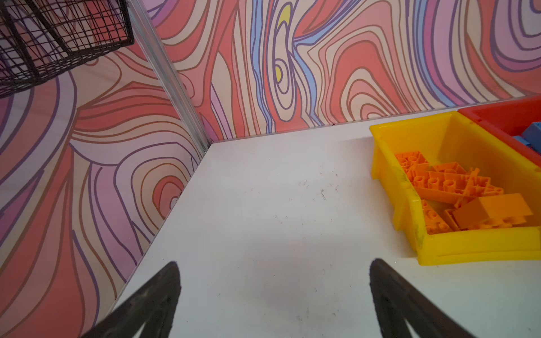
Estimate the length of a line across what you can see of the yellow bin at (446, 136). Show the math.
Physical size: about 19.3 cm
Edges: (453, 111), (461, 262)
Size in the image = sqrt((461 - 453)^2 + (262 - 111)^2) = 151 px
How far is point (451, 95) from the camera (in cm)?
42.6
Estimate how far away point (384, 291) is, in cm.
8.0
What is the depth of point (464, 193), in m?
0.216
